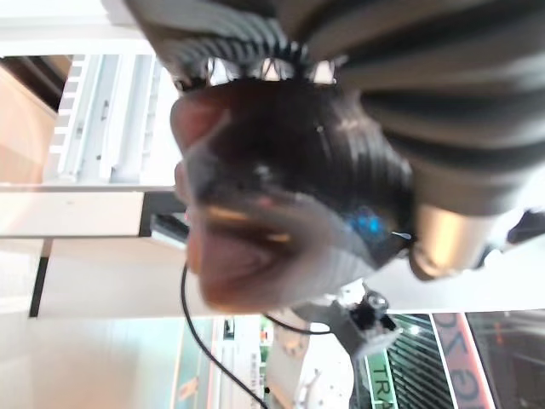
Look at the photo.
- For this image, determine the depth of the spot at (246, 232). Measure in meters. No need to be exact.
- 0.07 meters
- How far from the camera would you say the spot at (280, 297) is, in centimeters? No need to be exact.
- 8 centimeters
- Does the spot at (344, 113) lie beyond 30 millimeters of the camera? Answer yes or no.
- yes
